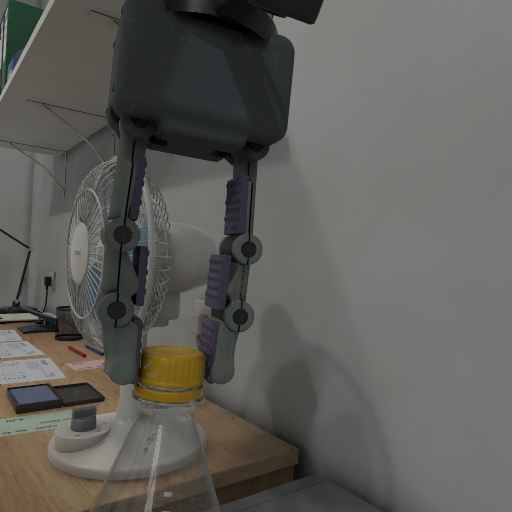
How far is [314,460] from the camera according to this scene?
0.639 metres

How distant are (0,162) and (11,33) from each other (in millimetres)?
1071

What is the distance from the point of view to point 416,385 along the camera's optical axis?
51.4cm

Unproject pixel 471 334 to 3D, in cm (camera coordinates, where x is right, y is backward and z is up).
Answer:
(22.2, -46.5, -8.1)

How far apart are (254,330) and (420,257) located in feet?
1.107

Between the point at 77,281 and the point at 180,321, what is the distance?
419 mm

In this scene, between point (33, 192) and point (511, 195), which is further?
point (33, 192)

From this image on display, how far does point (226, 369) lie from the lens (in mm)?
209

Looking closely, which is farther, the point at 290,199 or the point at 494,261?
the point at 290,199

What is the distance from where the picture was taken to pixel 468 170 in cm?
47.5

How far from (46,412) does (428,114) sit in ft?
2.378

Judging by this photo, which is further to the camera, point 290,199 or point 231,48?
point 290,199

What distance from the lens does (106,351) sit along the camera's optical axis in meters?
0.197

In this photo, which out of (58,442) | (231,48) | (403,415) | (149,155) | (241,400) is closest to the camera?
(231,48)

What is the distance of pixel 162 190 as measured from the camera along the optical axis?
3.560 ft

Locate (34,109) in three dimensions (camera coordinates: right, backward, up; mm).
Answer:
(-645, -1315, 427)

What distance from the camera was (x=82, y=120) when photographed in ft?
4.604

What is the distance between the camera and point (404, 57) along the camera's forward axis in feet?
1.788

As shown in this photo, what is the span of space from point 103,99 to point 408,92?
0.916 metres

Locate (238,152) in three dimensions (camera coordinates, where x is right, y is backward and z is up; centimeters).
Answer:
(-0.8, -21.5, 4.9)

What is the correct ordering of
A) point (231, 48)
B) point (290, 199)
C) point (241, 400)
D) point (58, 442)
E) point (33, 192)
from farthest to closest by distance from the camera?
point (33, 192) → point (241, 400) → point (290, 199) → point (58, 442) → point (231, 48)

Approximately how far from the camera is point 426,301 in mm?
508

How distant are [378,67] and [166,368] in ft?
1.696
